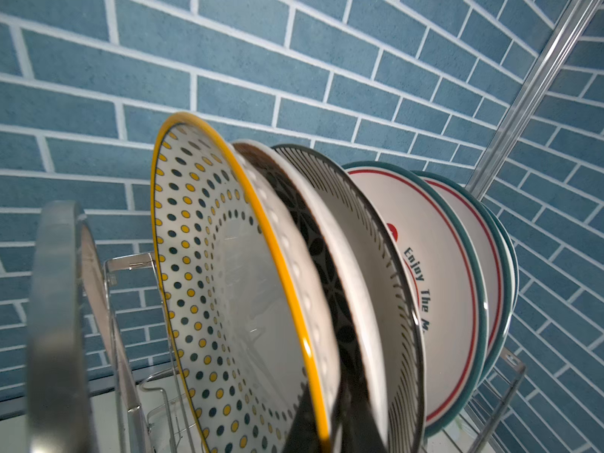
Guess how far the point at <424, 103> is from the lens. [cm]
40.8 centimeters.
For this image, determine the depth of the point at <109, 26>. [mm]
250 millimeters.
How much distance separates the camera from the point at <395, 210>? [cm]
19.8 centimeters.
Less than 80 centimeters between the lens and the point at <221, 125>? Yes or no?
Yes.
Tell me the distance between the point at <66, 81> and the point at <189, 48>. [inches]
4.4 inches.
